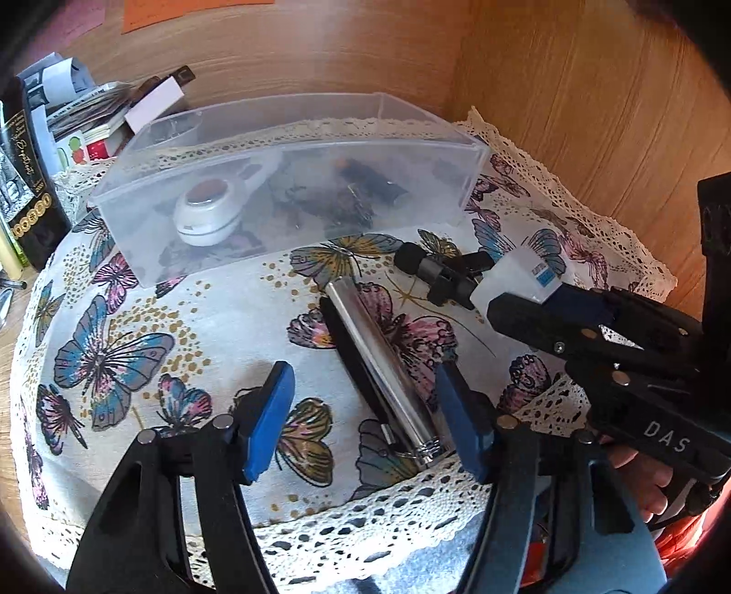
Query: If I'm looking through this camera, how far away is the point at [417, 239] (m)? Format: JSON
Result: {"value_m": 0.201}
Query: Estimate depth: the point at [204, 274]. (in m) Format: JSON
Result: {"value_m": 0.154}
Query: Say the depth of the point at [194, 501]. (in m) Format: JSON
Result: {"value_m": 0.077}
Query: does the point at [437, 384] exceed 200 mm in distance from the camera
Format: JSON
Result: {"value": false}
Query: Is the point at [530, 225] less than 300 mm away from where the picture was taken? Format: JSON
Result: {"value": true}
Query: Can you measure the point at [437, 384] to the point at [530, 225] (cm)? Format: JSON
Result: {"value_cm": 20.1}
